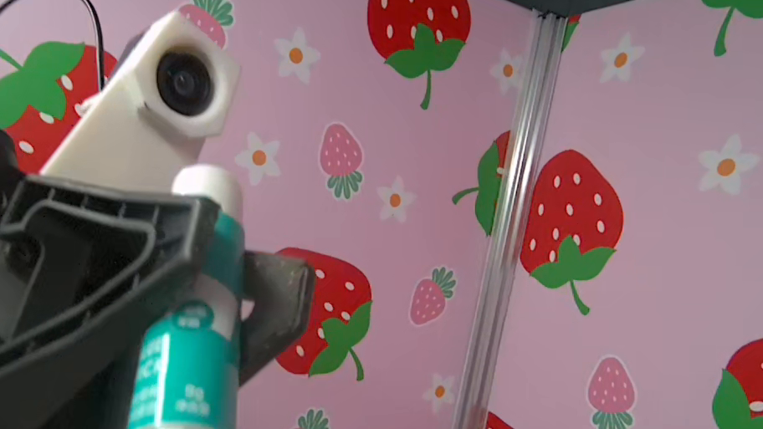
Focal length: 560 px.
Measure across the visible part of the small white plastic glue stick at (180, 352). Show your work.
True size ≈ 1.9 cm
Endpoints: (140, 350), (239, 356)
Size in the image = √((239 − 140)² + (356 − 350)²) = 99 px
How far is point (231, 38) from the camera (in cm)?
66.4
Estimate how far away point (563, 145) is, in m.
0.797
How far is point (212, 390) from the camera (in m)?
0.100
